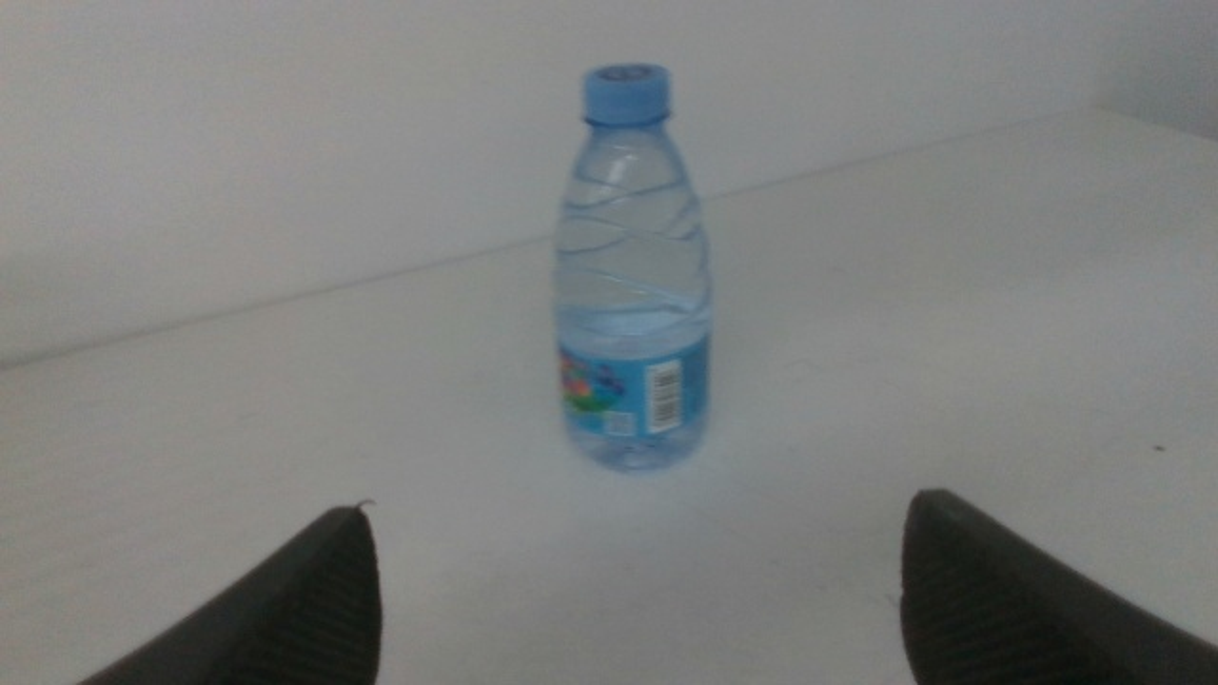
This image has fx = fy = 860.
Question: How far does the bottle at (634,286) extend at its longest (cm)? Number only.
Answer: 16.2

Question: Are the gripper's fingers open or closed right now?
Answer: The gripper is open, with its two dark fingers spread wide apart.

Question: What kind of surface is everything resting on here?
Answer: A plain, pale whitish surface.

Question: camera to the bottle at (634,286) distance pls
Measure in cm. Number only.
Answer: 32.1

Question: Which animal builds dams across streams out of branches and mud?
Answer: Beavers build dams out of branches and mud.

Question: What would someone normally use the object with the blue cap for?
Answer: It is normally used for holding and carrying drinking water.

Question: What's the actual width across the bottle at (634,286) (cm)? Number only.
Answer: 5.9

